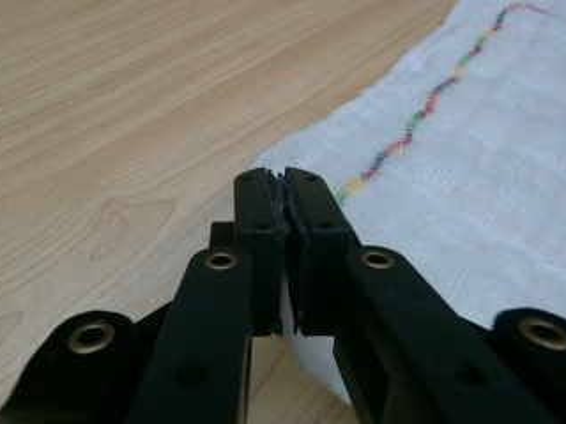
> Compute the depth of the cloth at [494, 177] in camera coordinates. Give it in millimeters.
177 millimeters.
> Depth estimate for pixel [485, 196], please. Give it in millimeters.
171 millimeters.
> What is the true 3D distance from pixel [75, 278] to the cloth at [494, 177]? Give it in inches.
7.0 inches.
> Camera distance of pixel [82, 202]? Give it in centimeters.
14.7 centimeters.
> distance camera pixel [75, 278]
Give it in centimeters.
13.2 centimeters.
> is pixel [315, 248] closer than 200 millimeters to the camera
Yes.
